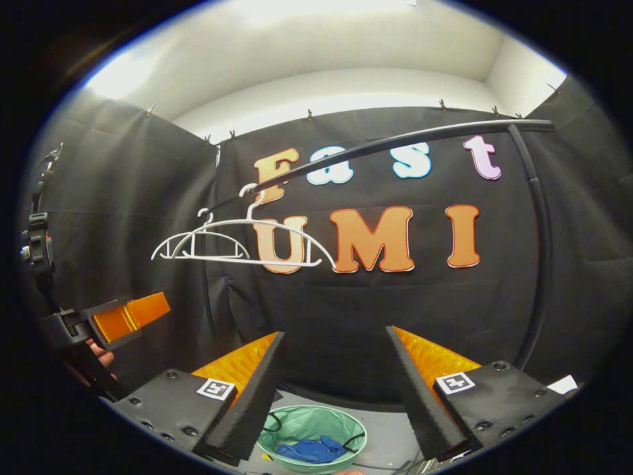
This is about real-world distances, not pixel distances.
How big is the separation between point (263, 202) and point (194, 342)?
1.021 m

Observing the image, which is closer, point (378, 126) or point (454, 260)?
point (454, 260)

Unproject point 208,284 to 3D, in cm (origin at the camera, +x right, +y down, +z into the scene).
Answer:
(-68.1, 32.4, 117.6)

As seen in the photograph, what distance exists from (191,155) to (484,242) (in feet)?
5.951

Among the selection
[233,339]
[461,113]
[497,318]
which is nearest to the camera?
[497,318]

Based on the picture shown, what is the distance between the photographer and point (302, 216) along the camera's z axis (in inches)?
42.37

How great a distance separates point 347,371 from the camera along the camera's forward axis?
0.963m

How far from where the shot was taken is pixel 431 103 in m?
1.221

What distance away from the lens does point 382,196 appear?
0.945 meters

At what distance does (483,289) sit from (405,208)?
23.55 inches

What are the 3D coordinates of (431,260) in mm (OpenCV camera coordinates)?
(516, 115, 845)

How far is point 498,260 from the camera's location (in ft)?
2.354

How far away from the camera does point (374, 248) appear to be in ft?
3.082

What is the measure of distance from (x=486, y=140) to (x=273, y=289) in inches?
61.25

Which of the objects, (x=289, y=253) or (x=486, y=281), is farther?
(x=289, y=253)

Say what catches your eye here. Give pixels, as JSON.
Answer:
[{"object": "blue garment", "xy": [314, 450]}, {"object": "grey floor", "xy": [384, 439]}]

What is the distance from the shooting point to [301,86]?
158.4 cm

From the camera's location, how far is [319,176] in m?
1.065
